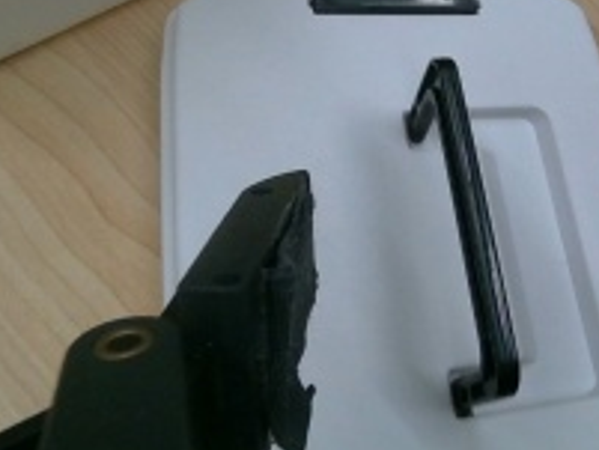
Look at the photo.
Question: what is distance of pixel [505, 219] to the camera
[A] 24.3 cm
[B] 16.7 cm
[C] 11.4 cm
Answer: A

Question: Is it the case that pixel [543, 439] is closer to the camera than pixel [230, 40]?
[A] Yes
[B] No
Answer: A

Question: Range to pixel [93, 156]?
[A] 25.5 cm
[B] 12.8 cm
[C] 50.9 cm
Answer: A

Question: So how far away from us is pixel [96, 230] in this picture?
[A] 51.3 cm
[B] 11.9 cm
[C] 106.5 cm
[D] 24.7 cm
Answer: D

